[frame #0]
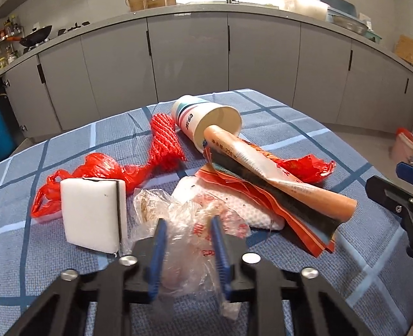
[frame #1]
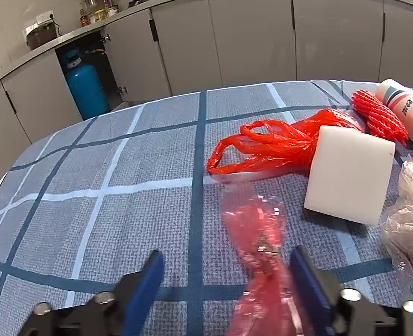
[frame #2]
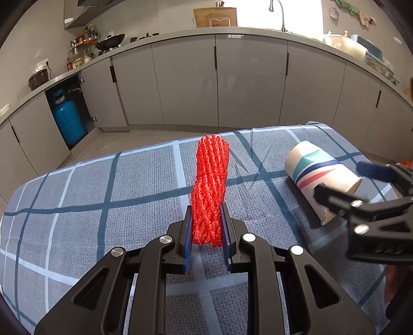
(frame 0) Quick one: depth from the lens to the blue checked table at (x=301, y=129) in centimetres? Around 30.4 cm.
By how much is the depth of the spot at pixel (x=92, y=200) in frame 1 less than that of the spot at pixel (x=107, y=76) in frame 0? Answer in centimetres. 77.5 cm.
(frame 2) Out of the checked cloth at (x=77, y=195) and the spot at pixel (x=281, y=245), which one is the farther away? The checked cloth at (x=77, y=195).
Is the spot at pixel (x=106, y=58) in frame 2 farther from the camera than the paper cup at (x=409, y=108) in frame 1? Yep.
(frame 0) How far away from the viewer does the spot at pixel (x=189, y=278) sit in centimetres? Around 11.6 cm.
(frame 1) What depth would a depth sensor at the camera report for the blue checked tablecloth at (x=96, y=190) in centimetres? Around 22.7 cm.
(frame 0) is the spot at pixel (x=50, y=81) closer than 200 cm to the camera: Yep.
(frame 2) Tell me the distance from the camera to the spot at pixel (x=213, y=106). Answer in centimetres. Around 101.7 cm.
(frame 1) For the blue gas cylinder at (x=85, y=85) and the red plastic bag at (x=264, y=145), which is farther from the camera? The blue gas cylinder.
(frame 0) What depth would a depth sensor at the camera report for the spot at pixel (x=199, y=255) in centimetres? Around 11.9 cm.
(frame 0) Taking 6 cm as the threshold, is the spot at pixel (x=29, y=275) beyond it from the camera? Yep.
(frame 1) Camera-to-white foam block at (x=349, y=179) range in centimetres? Around 12.2 cm.
